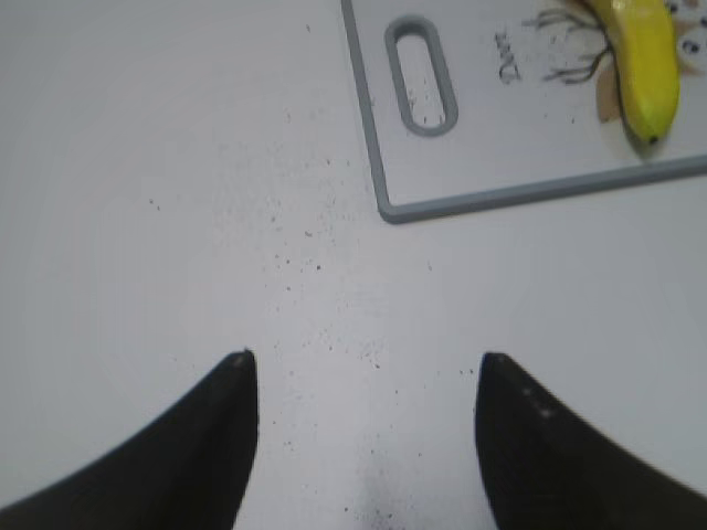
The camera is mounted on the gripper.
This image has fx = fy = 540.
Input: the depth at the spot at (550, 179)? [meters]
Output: Somewhere near 0.350 m.
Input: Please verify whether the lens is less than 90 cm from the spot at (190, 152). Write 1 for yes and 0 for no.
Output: 1
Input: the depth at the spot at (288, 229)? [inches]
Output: Somewhere near 13.9 in.
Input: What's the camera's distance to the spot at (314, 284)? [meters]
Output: Roughly 0.334 m from the viewpoint.
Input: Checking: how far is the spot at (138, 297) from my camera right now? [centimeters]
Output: Depth: 33.9 cm.
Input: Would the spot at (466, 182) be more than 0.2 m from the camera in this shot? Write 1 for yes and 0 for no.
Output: 1
